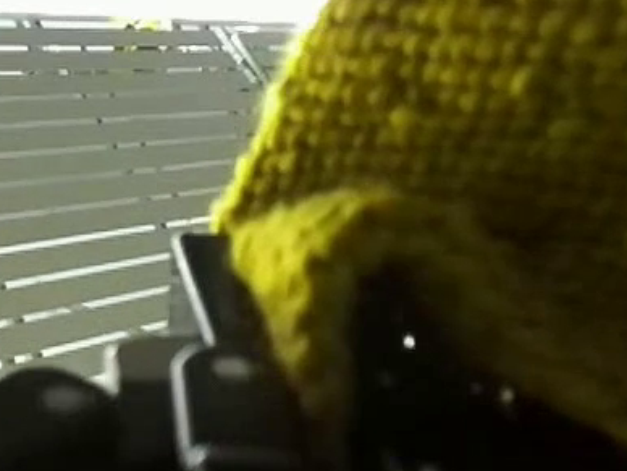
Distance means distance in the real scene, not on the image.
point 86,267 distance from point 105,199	0.3 m
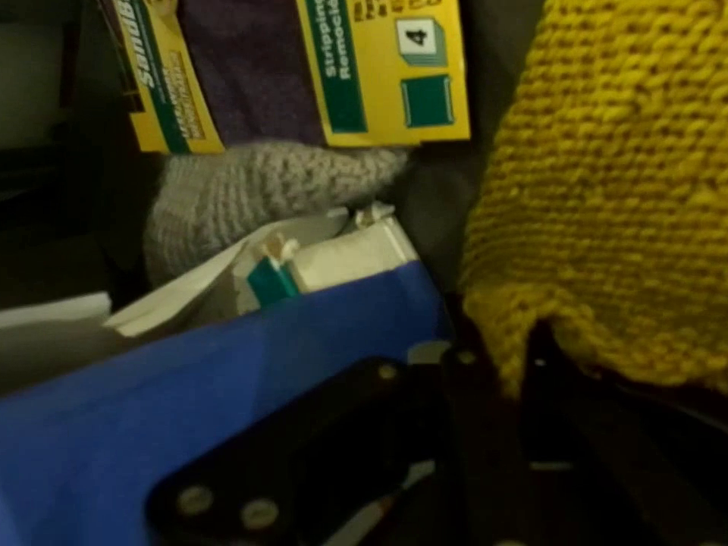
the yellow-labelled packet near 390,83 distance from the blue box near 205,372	0.1 m
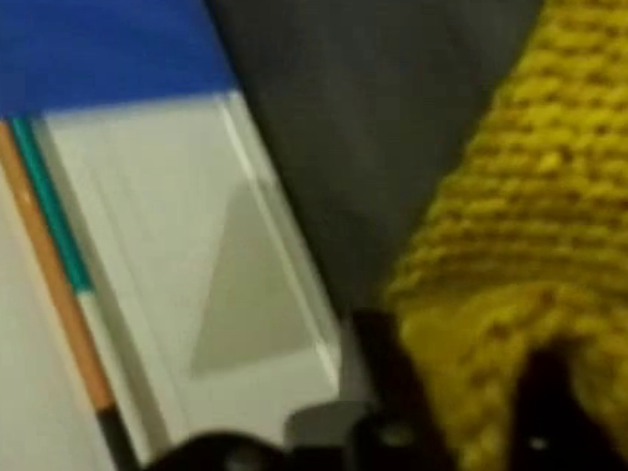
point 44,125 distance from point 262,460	0.1 m
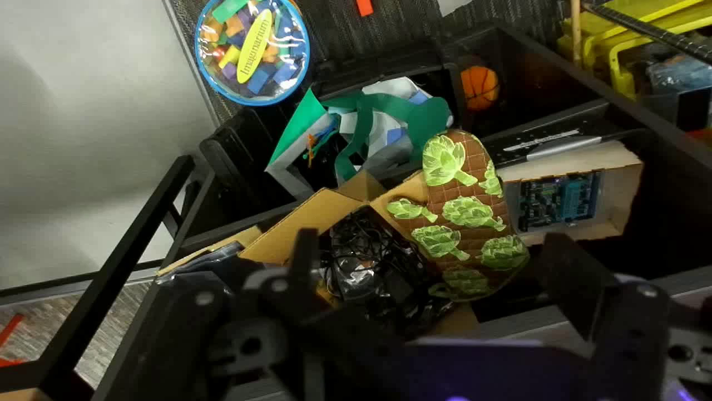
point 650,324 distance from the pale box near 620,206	0.6 m
